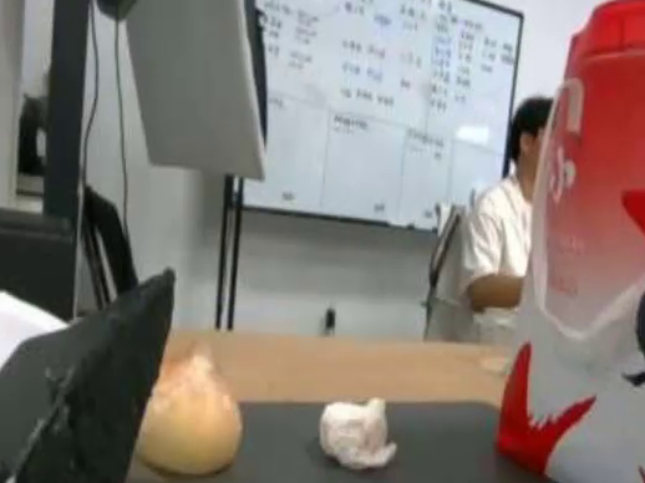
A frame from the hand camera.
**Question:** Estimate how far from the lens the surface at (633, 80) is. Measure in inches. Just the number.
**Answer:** 14.1

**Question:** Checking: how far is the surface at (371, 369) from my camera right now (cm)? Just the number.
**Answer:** 72.0

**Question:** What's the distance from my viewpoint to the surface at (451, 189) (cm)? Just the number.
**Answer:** 323.6

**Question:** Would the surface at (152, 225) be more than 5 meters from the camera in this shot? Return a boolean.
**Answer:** false

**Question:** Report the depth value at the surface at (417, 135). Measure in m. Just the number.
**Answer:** 3.117

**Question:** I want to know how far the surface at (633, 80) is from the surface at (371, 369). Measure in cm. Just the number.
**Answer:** 42.7

